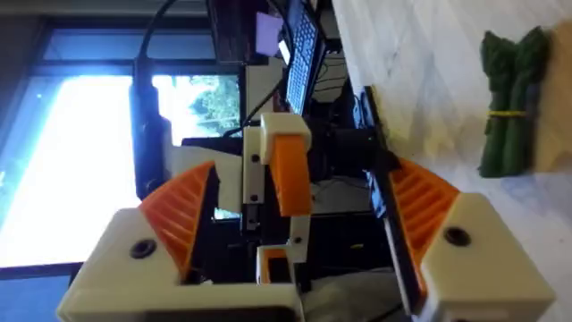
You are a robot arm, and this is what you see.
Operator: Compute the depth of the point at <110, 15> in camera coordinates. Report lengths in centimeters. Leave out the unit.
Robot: 243.8
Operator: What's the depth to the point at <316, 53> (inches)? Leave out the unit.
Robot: 34.3
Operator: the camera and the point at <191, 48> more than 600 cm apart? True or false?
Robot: False.
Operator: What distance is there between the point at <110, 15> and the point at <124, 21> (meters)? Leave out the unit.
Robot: 0.099
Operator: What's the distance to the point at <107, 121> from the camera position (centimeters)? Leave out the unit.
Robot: 250.8
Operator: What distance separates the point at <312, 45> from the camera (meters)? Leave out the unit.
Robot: 0.875
